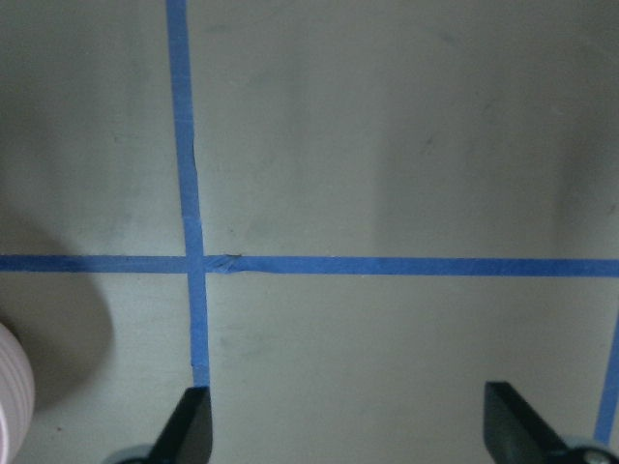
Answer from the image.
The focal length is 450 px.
The surface at column 311, row 323 and the surface at column 291, row 330 sit about 1.2 cm from each other.
From where the picture was taken, the surface at column 297, row 46 is about 21.5 cm away.
Measured from the camera, the surface at column 508, row 290 is 24.1 cm away.
From the viewpoint of this photo, the surface at column 508, row 194 is 22.8 cm away.
The difference in camera distance, the surface at column 311, row 323 minus the surface at column 516, row 104, is 3.3 cm.
The surface at column 291, row 330 is at a depth of 25.2 cm.
